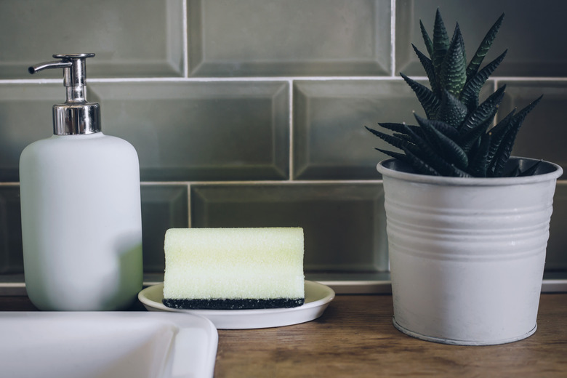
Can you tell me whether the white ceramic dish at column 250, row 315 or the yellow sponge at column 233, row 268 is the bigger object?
the white ceramic dish
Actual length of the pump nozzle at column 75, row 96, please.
5.5 cm
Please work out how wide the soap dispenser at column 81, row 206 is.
8.0 cm
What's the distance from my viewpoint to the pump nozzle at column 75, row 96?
59.0 cm
